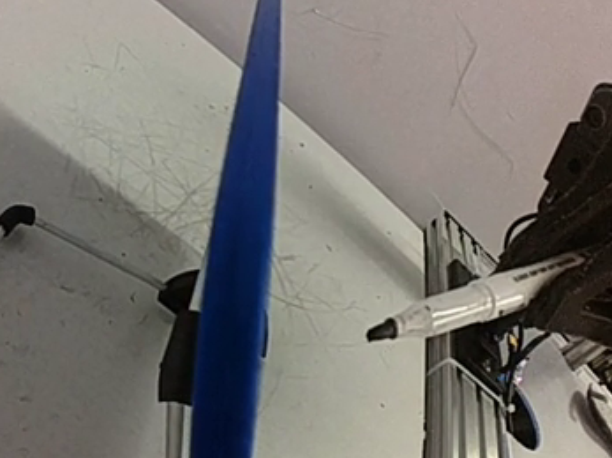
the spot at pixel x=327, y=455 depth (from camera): 36 cm
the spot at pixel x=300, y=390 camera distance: 38 cm
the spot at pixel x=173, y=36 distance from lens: 64 cm
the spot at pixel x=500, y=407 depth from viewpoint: 54 cm
